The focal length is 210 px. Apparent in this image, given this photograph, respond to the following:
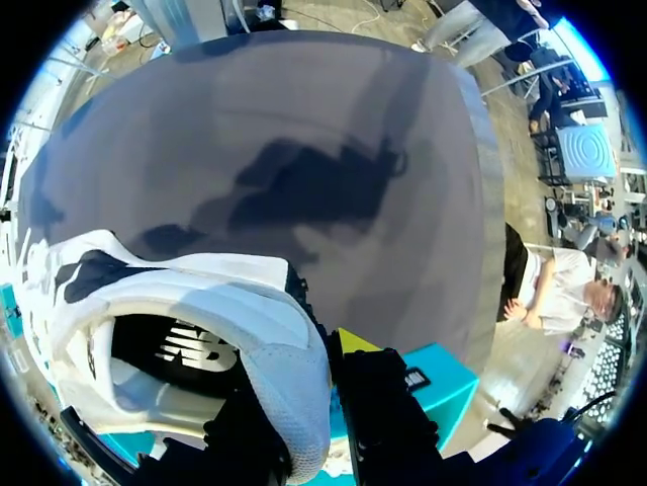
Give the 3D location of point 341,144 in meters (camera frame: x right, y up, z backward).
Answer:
(0.028, 0.153, -0.289)

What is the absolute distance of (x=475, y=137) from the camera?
337mm

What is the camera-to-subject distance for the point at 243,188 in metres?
0.27

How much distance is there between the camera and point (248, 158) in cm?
26.8

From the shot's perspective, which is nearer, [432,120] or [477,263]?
[432,120]

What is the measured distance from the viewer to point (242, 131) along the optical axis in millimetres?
260

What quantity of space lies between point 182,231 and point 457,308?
1.702ft

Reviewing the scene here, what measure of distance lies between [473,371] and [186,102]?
2.963 feet

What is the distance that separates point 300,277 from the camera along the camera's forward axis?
0.30 m

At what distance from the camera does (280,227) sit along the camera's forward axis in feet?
0.95

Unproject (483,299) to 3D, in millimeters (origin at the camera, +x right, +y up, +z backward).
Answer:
(381, -120, -388)

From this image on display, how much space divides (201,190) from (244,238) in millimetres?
95

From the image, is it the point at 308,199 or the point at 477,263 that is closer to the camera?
the point at 308,199

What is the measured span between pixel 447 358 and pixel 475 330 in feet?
0.55

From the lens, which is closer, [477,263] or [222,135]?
[222,135]

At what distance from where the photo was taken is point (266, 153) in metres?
0.27

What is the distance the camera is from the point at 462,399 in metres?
0.26

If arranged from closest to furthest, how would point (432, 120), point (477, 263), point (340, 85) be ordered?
1. point (340, 85)
2. point (432, 120)
3. point (477, 263)

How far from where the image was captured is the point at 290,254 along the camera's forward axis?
296mm

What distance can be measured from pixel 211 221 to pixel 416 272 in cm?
33.0

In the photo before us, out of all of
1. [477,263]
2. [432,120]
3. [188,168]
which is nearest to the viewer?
[188,168]

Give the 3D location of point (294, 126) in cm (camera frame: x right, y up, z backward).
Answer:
(-4.0, 17.7, -27.3)

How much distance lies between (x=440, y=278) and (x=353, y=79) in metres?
0.39
